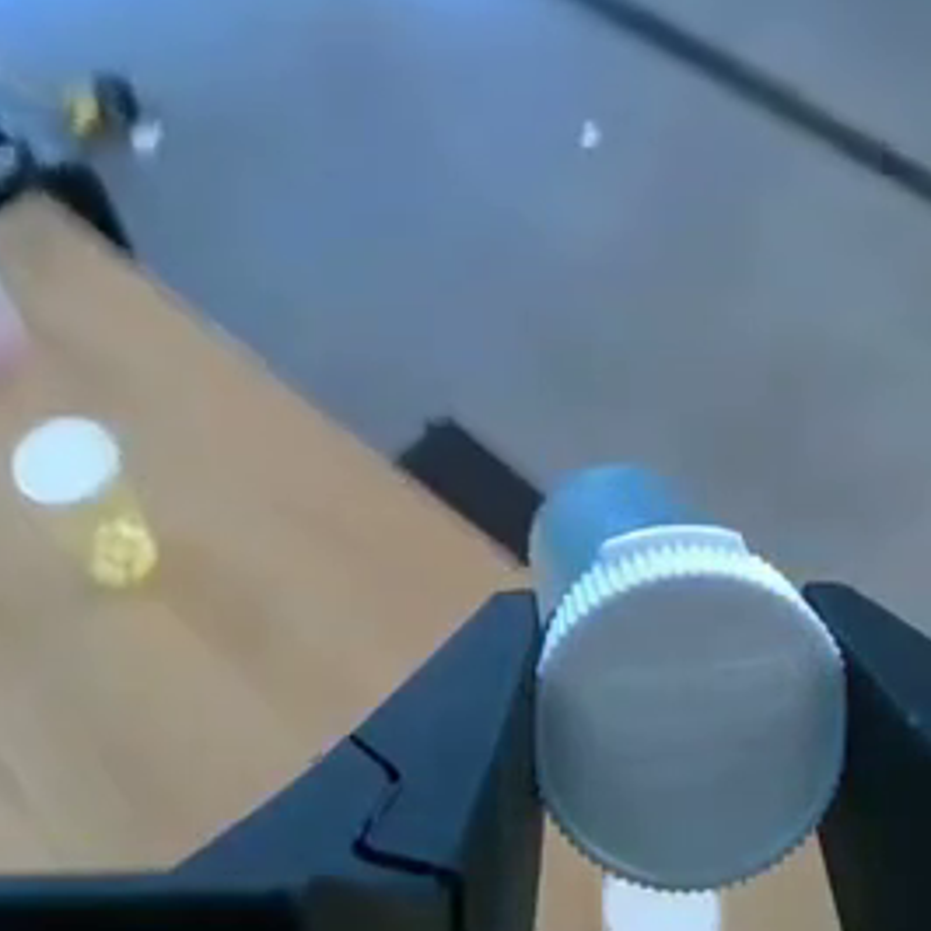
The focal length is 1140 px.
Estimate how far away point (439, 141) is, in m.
1.733
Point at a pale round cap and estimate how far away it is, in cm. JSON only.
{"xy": [68, 453], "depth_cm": 30.0}
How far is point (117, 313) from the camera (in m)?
0.395
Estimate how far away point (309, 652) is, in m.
0.339
